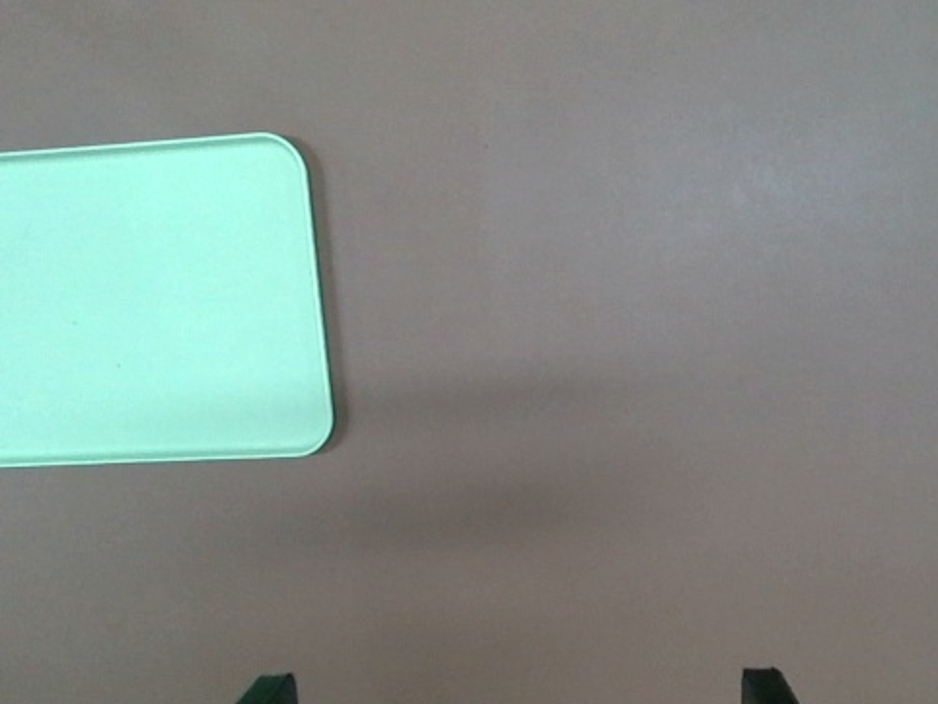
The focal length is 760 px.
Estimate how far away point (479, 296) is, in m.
0.616
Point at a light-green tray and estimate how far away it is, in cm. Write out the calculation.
Position in the image: (135, 321)
Opposite edges: (126, 144), (139, 461)
Size in pixels = √((139 - 126)² + (461 - 144)²) = 317 px
Physical size ≈ 26.9 cm
Depth = focal length · physical size / size in pixels = 760 · 26.9 / 317 = 64.5 cm
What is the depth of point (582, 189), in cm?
59.4
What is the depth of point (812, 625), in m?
0.642
